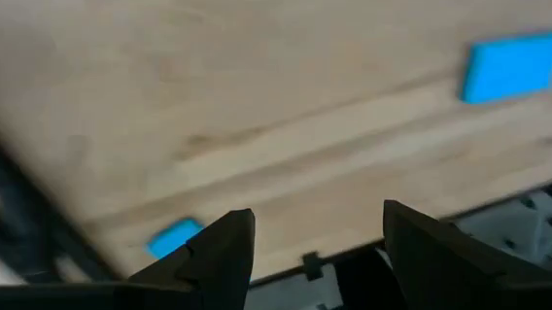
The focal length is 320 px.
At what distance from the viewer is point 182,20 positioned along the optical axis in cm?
25.5

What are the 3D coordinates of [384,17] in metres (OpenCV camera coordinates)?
(0.099, -0.125, 0.282)

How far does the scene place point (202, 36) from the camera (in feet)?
0.867

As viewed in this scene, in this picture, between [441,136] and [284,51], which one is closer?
[284,51]

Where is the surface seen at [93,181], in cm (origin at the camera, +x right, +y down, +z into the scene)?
(-18.1, 2.6, 31.7)

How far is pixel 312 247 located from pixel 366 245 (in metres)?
0.084

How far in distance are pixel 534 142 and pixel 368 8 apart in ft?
1.036

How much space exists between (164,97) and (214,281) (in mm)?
248

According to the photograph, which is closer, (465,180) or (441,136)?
(441,136)

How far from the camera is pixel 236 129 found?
317 mm

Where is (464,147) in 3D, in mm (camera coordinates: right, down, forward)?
(237, -10, 387)

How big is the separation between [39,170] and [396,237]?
1.087 feet

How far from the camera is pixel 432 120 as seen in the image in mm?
356

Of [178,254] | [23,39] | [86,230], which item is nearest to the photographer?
[178,254]

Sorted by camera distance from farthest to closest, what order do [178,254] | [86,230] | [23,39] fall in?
1. [86,230]
2. [23,39]
3. [178,254]

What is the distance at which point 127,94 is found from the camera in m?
0.278

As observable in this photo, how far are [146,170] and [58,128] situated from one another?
82 millimetres

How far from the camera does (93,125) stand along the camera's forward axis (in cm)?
28.7

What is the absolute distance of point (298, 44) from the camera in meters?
0.282

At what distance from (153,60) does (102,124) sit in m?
0.077

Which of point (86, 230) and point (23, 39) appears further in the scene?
point (86, 230)

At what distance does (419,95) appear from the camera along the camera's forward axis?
0.334m

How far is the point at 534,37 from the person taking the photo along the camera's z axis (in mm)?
313
